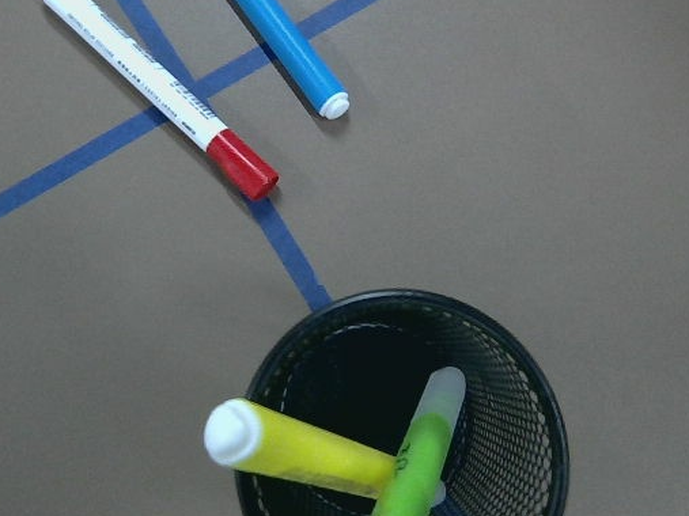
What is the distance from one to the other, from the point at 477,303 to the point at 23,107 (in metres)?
0.222

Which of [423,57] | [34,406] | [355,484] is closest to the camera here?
[355,484]

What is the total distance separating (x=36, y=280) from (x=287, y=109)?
134 mm

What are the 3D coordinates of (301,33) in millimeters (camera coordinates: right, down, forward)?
(-20, -102, 280)

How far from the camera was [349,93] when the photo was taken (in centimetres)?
28.6

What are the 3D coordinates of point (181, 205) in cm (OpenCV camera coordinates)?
(-7.2, -2.3, 27.6)

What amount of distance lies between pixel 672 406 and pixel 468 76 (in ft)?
0.555

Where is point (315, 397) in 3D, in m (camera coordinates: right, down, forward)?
(-0.012, 0.058, 0.263)

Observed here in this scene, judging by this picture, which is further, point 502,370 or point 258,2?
point 258,2

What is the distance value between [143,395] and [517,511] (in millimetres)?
155

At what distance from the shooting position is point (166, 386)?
0.265 m

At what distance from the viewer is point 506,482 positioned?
0.674 ft

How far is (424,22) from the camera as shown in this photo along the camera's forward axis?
29.2cm

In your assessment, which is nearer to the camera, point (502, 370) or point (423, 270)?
point (502, 370)

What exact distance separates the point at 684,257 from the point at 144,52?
0.838 feet

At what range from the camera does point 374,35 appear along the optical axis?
0.954 ft

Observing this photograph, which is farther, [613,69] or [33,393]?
[613,69]

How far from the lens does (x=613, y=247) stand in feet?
0.920

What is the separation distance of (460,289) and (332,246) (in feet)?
0.193

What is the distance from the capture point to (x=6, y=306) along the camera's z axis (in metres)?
0.267

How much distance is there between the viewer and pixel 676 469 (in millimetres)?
268

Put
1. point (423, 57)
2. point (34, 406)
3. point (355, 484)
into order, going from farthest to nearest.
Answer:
point (423, 57) → point (34, 406) → point (355, 484)

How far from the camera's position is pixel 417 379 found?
26.7 cm
